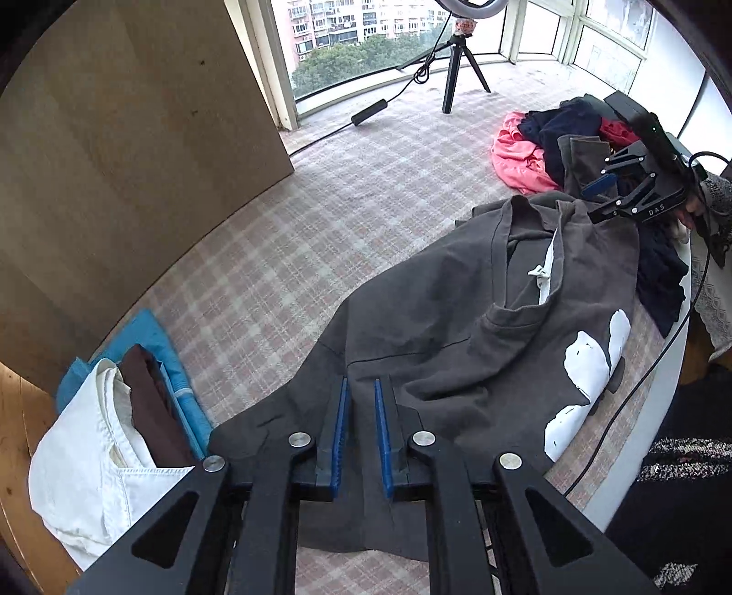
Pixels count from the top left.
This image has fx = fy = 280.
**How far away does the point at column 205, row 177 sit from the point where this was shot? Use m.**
Somewhere near 0.281 m.

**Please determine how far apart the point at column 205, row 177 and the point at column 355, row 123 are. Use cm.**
My estimate is 26.0 cm.

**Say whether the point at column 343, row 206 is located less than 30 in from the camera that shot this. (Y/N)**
Y

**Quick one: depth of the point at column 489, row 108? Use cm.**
Around 42.0 cm.

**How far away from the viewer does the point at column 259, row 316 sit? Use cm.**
The camera is 27.2 cm from the point at column 259, row 316.

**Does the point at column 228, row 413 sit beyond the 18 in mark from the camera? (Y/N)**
N

